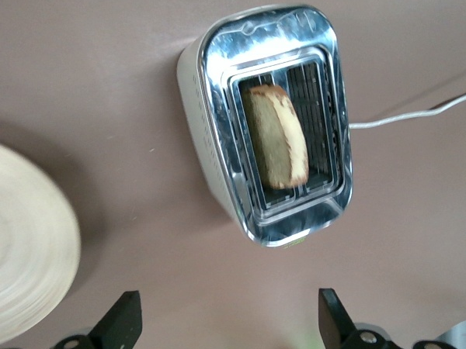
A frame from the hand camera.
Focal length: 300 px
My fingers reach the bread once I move 3.7 centimeters to the right, 9.2 centimeters up and 12.9 centimeters forward.
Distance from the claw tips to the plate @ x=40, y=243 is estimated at 36.6 centimeters.
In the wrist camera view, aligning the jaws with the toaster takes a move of 4.2 centimeters to the right and 17.7 centimeters up.
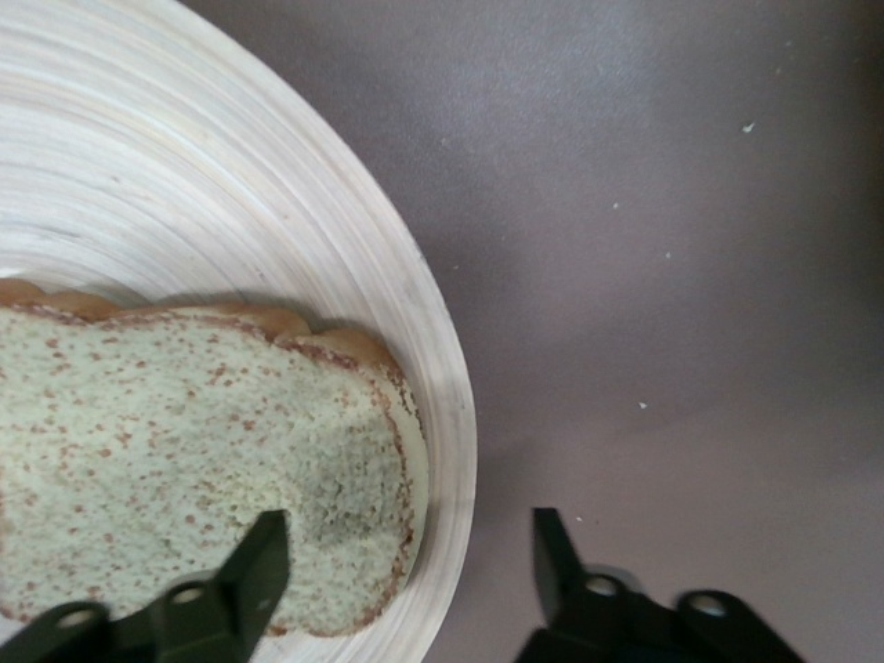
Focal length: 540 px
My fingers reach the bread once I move 7.6 centimeters to the left, 3.2 centimeters up and 0.0 centimeters forward.
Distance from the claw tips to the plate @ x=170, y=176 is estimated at 12.8 centimeters.
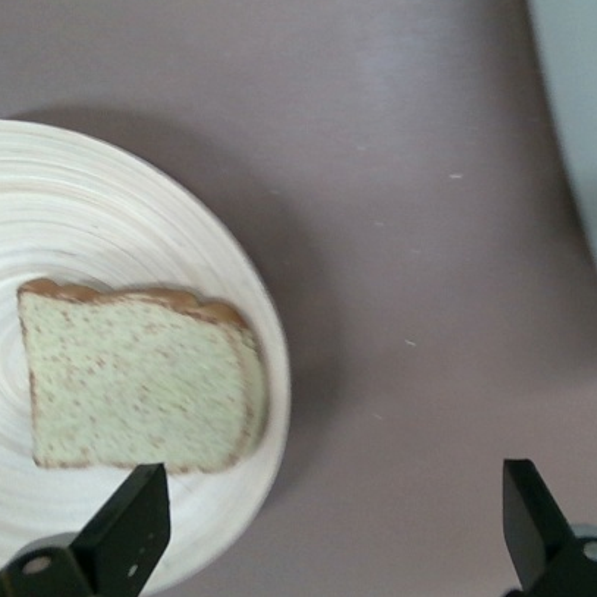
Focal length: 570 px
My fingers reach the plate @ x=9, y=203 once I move 19.9 centimeters to the left, 7.6 centimeters up and 17.5 centimeters forward.
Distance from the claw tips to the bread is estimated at 21.2 centimeters.
